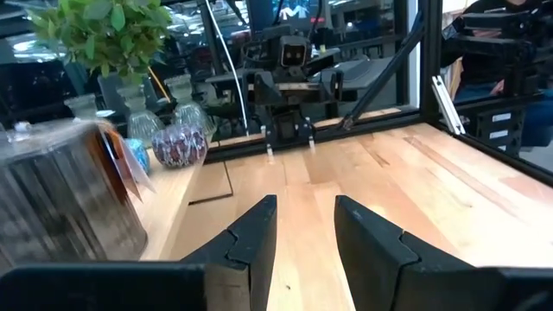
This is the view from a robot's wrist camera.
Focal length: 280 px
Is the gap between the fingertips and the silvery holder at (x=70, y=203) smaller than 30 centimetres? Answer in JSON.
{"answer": true}
